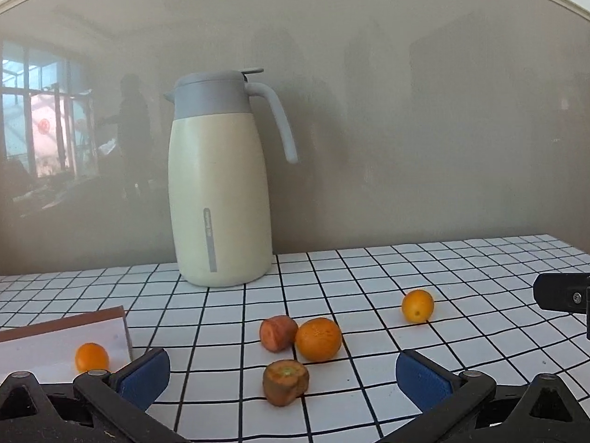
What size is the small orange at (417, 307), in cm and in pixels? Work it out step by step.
Actual size ≈ 3.5 cm
Edges: (414, 324), (421, 289)
Apparent size = √((421 − 414)² + (324 − 289)²) = 36 px
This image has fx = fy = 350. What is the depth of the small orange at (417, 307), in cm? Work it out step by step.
Depth = focal length × actual size / apparent size = 350 × 3.5 / 36 = 34.0 cm
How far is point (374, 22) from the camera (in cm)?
45.4
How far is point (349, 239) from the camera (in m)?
0.577
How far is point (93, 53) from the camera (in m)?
0.438
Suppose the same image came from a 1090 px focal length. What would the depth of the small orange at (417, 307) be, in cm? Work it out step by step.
Depth = focal length × actual size / apparent size = 1090 × 3.5 / 36 = 106.0 cm
